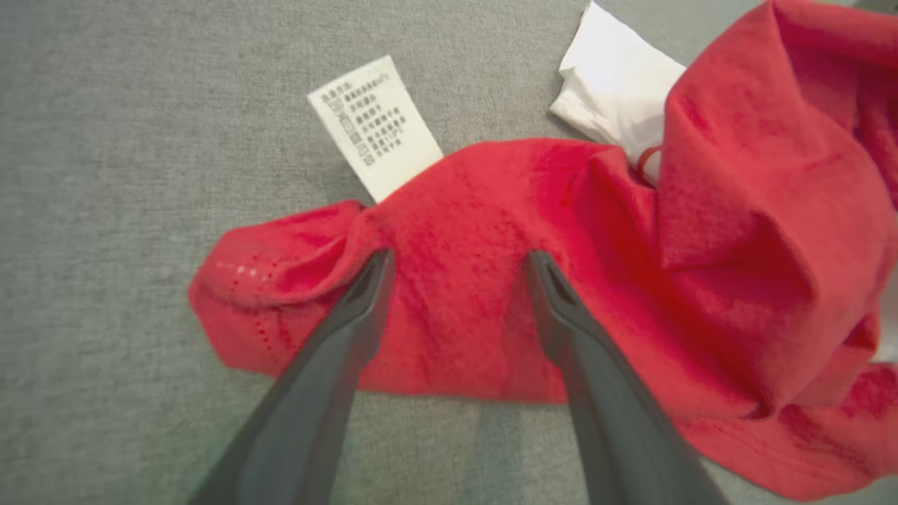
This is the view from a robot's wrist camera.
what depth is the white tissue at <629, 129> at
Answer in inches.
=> 6.0 inches
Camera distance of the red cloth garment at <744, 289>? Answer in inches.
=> 3.7 inches
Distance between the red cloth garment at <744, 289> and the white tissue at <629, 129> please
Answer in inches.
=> 3.4 inches
